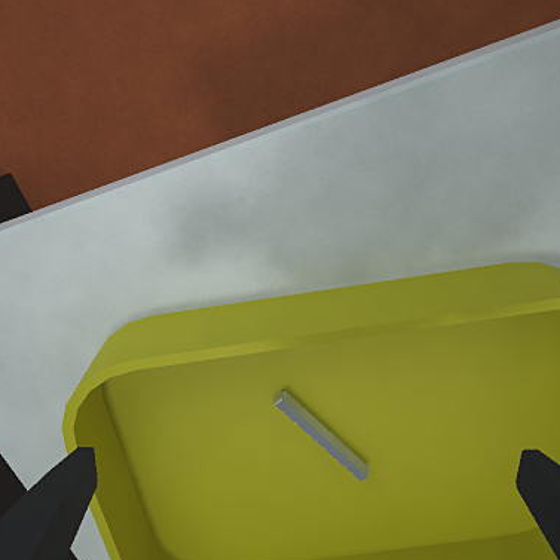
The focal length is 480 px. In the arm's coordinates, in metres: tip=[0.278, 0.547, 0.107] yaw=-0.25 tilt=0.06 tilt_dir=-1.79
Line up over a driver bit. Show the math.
Driver bit: at (320, 434)
Where the gripper would land: (293, 285)
Error right in the picture ≈ 0.014 m
Error up in the picture ≈ -0.073 m
Picture right, in the arm's axes = (cos(yaw), sin(yaw)) = (cos(-0.25), sin(-0.25)) = (0.969, -0.247)
Picture up, in the arm's axes = (-sin(yaw), cos(yaw)) = (0.247, 0.969)
Move = error right × picture right + error up × picture up = 0.014 × (0.969, -0.247) + (-0.073) × (0.247, 0.969) = (-0.004, -0.074) m
Target = tip + move = (0.278, 0.547) + (-0.004, -0.074) = (0.274, 0.473) m
Length of the move = √((-0.004)² + (-0.074)²) = 0.074 m
Already lined up (within 0.02 m)? 0.074 ≥ 0.02, so no
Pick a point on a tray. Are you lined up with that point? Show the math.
Tray: at (409, 406)
Where the gripper would land: (293, 285)
Error right in the picture ≈ 0.057 m
Error up in the picture ≈ -0.063 m
Picture right, in the arm's axes = (cos(yaw), sin(yaw)) = (cos(-0.25), sin(-0.25)) = (0.969, -0.247)
Picture up, in the arm's axes = (-sin(yaw), cos(yaw)) = (0.247, 0.969)
Move = error right × picture right + error up × picture up = 0.057 × (0.969, -0.247) + (-0.063) × (0.247, 0.969) = (0.040, -0.075) m
Target = tip + move = (0.278, 0.547) + (0.040, -0.075) = (0.318, 0.472) m
Length of the move = √(0.040² + (-0.075)²) = 0.085 m
Lined up (within 0.02 m)? 0.085 ≥ 0.02, so no
